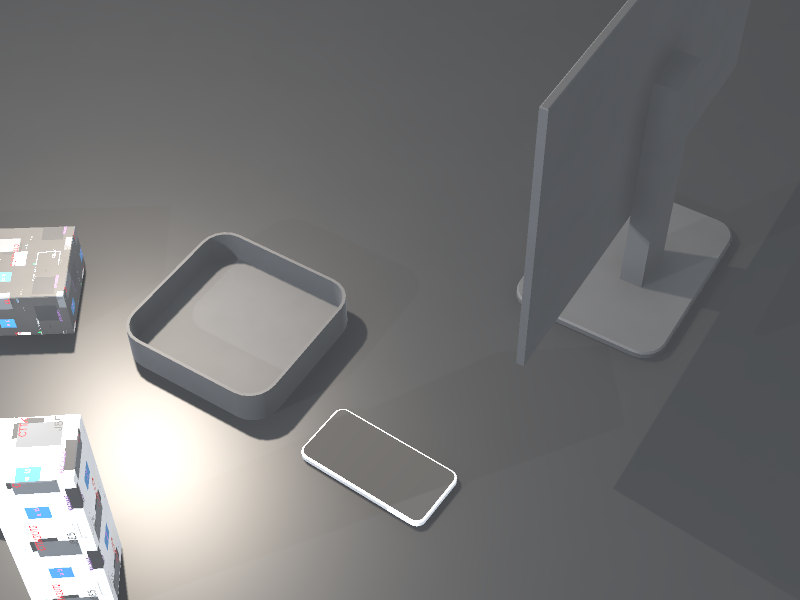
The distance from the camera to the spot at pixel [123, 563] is 125 centimetres.
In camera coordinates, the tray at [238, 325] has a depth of 143 centimetres.
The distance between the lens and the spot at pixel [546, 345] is 141 centimetres.
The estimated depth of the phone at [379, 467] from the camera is 131 centimetres.
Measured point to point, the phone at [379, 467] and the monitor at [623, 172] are 36 centimetres apart.
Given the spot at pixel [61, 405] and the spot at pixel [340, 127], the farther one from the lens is the spot at pixel [340, 127].
